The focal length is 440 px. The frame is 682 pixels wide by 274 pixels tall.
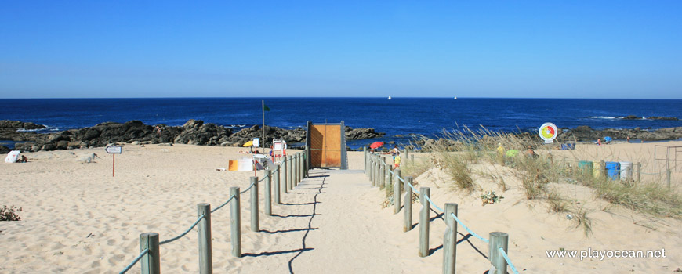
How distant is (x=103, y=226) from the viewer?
263 inches

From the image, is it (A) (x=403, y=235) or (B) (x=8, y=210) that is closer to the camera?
(A) (x=403, y=235)

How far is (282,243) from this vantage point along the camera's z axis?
6.54 m

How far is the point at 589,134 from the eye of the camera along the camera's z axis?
41312 mm

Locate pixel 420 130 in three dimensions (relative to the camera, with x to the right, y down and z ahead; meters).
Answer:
(9.34, -0.78, 51.22)

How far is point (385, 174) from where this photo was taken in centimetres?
990

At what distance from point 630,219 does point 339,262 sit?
3.70m

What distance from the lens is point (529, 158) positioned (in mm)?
7129

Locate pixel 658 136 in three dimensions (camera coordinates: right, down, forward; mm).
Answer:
(28703, -35, 39500)

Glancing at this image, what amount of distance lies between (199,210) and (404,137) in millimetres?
38915

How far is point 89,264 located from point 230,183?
8.03 meters

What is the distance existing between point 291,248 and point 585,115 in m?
85.1

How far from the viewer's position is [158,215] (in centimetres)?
773

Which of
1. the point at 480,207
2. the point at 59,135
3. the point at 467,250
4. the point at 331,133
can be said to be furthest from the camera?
the point at 59,135

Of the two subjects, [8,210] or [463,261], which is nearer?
[463,261]

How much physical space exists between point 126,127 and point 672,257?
46227 mm

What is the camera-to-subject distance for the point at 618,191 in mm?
5859

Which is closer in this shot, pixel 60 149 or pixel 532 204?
pixel 532 204

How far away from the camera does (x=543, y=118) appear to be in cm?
7175

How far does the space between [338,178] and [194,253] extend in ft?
28.9

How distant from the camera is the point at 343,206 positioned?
929 cm

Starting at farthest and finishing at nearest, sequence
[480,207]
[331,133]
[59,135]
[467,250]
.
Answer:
[59,135], [331,133], [480,207], [467,250]

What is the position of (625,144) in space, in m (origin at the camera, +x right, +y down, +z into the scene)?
(18.43, 0.48, 28.30)
